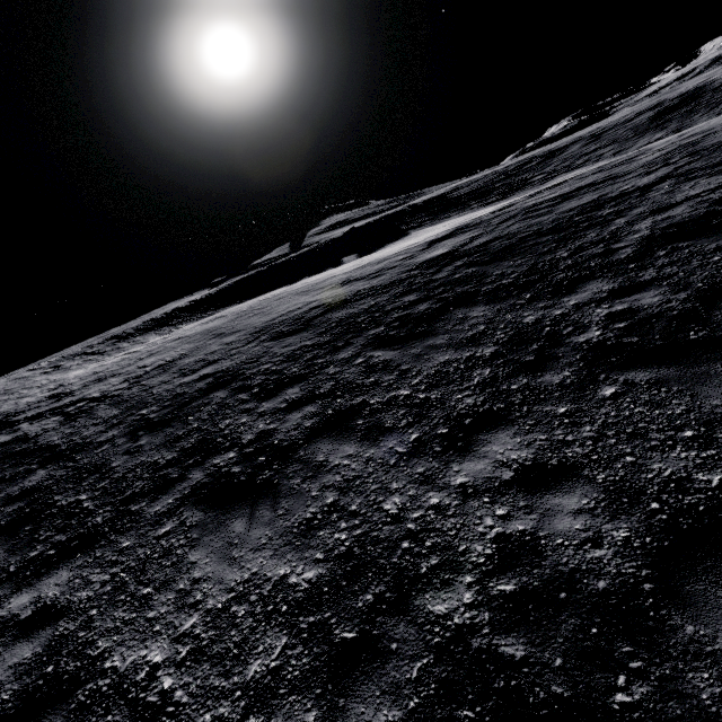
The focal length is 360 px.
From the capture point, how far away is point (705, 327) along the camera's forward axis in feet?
14.8

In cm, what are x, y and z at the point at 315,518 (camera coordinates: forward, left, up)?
(410, 52, -179)

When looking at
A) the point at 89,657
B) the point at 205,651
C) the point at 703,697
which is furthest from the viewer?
the point at 89,657

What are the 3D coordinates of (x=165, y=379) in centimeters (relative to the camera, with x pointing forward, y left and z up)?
(1053, 571, -54)

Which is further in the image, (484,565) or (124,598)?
(124,598)

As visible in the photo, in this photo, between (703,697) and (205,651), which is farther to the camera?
(205,651)

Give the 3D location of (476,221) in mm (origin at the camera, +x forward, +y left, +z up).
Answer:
(15336, -4912, 5919)

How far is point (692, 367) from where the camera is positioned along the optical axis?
4066 mm

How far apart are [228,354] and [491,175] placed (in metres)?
41.4

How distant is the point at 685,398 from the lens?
376 cm

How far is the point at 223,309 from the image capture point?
76.6ft

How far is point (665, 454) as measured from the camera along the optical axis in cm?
333

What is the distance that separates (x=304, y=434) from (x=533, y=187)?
29.2m

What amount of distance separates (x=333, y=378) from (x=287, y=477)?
2.42 meters

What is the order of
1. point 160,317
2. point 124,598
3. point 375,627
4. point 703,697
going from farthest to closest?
point 160,317
point 124,598
point 375,627
point 703,697

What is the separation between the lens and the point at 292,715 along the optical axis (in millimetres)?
2605

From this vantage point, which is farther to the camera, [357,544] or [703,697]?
[357,544]

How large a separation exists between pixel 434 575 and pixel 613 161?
20568 millimetres

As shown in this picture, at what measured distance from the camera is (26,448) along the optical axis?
365 inches

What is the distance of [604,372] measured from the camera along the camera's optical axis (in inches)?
177

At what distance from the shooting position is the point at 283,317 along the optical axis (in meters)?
12.2

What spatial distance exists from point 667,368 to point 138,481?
25.7ft

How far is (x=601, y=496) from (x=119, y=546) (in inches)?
227
